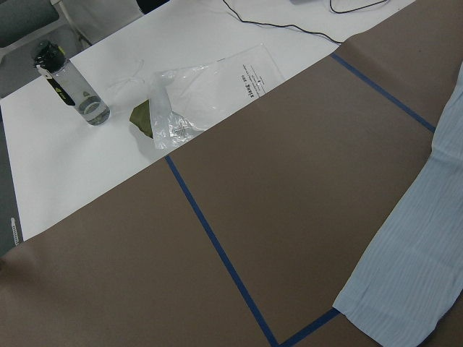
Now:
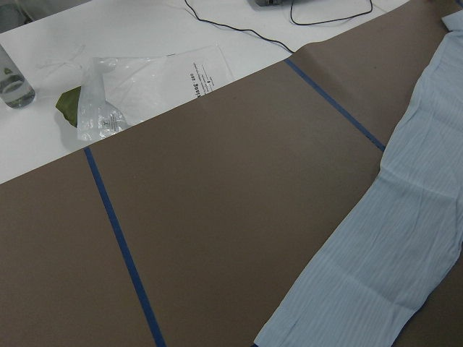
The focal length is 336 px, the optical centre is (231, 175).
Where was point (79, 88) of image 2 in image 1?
[148, 102]
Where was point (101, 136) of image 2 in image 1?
[174, 143]
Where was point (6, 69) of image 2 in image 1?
[84, 92]
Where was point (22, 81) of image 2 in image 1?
[99, 101]
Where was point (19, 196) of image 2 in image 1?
[120, 202]
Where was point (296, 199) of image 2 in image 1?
[355, 184]
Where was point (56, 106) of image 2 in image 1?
[130, 120]
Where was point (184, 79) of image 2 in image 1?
[237, 82]
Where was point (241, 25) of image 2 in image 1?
[282, 21]
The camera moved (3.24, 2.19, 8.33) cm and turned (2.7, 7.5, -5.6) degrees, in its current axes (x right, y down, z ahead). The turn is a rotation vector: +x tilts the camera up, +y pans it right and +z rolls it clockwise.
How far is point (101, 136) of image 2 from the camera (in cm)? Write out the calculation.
Same point in image 1: (174, 143)
Lens distortion: small
Without the rotation = (174, 143) rotated by (-2.7, -7.5, 5.6) degrees = (131, 150)
Shift in x = 131 - 101 = 30 px
Pixels from centre = 131 - 231 = -100 px
Depth = (focal length * move right - pixels from centre * move ahead) / shift = (336 * 3.24 - (-100) * 8.33) / 30 = (1088.64 - (-833)) / 30 = 1921.64 / 30 = 64.1 cm
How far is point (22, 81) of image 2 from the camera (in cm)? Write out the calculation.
Same point in image 1: (99, 101)
Lens distortion: small
Without the rotation = (99, 101) rotated by (-2.7, -7.5, 5.6) degrees = (55, 98)
Shift in x = 55 - 22 = 33 px
Pixels from centre = 55 - 231 = -176 px
Depth = (focal length * move right - pixels from centre * move ahead) / shift = (336 * 3.24 - (-176) * 8.33) / 33 = (1088.64 - (-1466.08)) / 33 = 2554.72 / 33 = 77.4 cm
